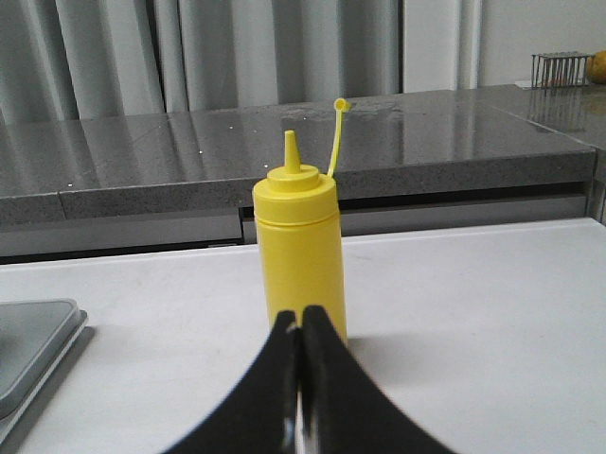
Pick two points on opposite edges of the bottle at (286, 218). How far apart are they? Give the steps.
Real size ≈ 6.0 cm
Edge pixels: (255, 218), (339, 220)
Apparent size = √((339 − 255)² + (220 − 218)²) = 84 px
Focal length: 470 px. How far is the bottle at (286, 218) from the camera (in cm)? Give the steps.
Depth = focal length × real size / apparent size = 470 × 6.0 / 84 = 33.6 cm
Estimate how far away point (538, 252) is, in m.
0.547
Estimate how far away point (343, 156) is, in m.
0.661
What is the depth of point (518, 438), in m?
0.314
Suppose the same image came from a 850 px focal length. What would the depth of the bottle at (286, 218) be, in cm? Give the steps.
Depth = focal length × real size / apparent size = 850 × 6.0 / 84 = 60.7 cm
